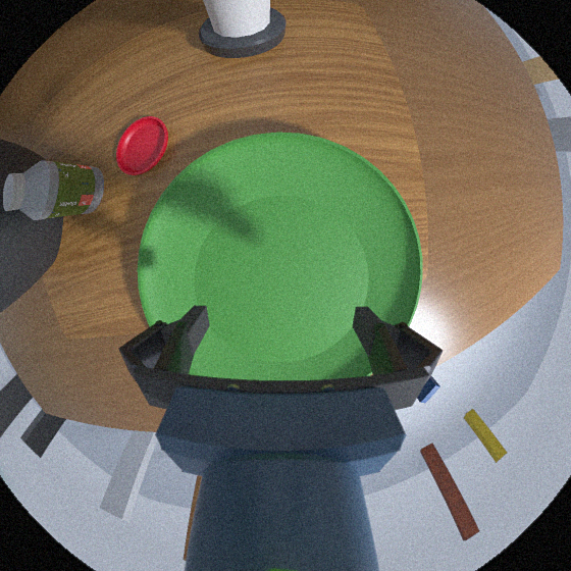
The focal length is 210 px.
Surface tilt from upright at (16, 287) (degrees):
8 deg
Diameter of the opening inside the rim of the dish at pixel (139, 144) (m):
0.057 meters
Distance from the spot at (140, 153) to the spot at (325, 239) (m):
0.202 meters
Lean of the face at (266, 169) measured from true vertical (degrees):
69 deg
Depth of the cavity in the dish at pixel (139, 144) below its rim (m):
0.009 meters
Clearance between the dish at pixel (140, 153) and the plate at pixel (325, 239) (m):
0.039 meters
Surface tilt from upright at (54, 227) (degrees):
20 deg
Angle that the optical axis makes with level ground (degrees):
71 deg
